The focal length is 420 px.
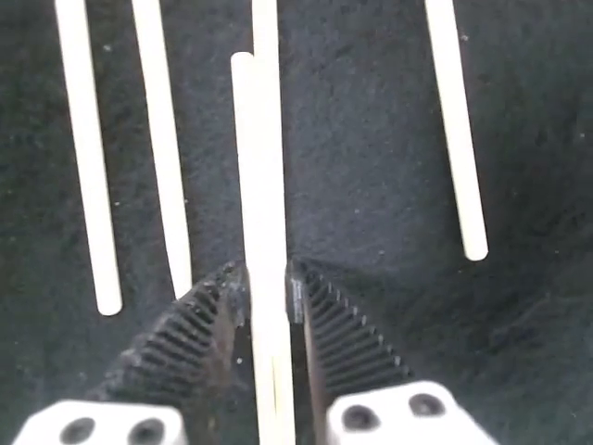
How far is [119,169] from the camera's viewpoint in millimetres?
115

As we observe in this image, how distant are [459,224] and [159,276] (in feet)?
0.293

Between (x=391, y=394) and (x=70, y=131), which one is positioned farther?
(x=70, y=131)

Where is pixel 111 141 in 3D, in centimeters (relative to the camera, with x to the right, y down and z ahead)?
(-4.8, -2.0, 11.3)

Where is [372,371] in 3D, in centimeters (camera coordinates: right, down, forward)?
(1.7, 3.2, 8.7)

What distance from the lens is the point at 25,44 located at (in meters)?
0.106

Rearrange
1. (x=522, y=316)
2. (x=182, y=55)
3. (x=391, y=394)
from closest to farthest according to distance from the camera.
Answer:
(x=391, y=394)
(x=182, y=55)
(x=522, y=316)

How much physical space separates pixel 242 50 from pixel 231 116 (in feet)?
0.055

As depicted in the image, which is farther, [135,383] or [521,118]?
[521,118]

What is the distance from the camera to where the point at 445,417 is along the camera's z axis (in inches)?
2.90

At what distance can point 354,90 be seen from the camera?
113 mm

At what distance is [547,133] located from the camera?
0.390ft

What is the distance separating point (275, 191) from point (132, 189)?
39 millimetres

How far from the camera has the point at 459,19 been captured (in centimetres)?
11.0

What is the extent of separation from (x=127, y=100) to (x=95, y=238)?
1.54 inches

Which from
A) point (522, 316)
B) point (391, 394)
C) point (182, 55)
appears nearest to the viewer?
point (391, 394)

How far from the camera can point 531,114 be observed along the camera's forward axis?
0.385 ft

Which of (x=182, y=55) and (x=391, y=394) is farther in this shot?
(x=182, y=55)

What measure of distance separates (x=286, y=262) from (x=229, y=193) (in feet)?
0.086

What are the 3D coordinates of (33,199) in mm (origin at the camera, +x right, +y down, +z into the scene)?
(-70, -5, 115)

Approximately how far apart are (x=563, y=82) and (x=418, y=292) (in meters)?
0.071

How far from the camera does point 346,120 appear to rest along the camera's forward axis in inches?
4.52

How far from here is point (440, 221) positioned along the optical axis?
4.87 inches
